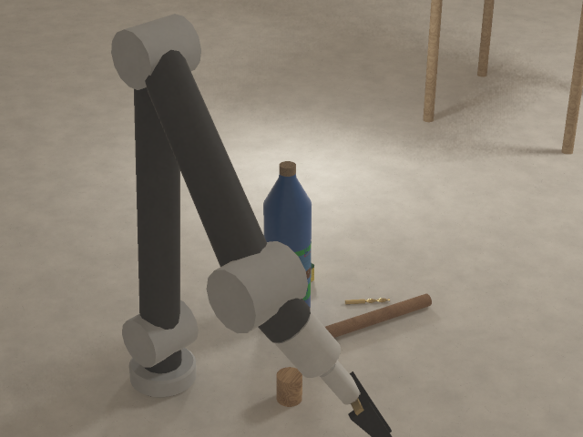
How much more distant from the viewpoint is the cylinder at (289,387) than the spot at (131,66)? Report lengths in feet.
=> 0.8
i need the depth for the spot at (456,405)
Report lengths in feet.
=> 5.8
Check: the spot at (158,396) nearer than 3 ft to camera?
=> No
